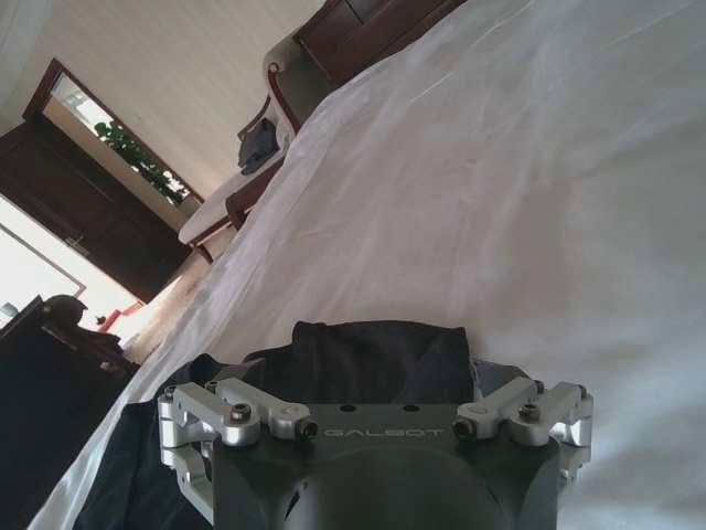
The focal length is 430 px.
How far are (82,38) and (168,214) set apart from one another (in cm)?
196.0

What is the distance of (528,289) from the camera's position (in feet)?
0.828

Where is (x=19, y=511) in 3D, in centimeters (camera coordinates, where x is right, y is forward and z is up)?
(-182.6, 237.8, -134.8)

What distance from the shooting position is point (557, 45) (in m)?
0.449

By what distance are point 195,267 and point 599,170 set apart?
4.292 m

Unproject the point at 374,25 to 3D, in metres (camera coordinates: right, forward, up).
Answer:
(0.150, 2.484, 1.407)

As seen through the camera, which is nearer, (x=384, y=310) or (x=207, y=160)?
(x=384, y=310)

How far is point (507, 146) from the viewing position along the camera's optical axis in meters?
0.376

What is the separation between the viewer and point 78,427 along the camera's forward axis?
9.226ft

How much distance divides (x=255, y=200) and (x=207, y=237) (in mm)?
2296

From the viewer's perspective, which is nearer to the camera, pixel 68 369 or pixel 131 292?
pixel 68 369

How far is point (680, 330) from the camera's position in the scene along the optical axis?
0.184m

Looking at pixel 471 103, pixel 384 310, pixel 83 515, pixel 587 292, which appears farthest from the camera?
pixel 471 103

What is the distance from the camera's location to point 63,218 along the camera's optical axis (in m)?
4.252

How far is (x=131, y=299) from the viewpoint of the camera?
461.8cm

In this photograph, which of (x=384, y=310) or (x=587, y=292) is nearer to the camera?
(x=587, y=292)

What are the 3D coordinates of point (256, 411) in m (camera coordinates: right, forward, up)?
(-0.028, 0.131, -0.043)

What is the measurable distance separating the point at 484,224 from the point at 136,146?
513.1 cm

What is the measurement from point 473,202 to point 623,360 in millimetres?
187

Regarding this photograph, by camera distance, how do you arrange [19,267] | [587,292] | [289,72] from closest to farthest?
[587,292] < [289,72] < [19,267]

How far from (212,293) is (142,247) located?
4475 millimetres

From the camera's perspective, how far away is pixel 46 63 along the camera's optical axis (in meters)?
3.793

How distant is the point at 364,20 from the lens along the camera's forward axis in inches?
97.66
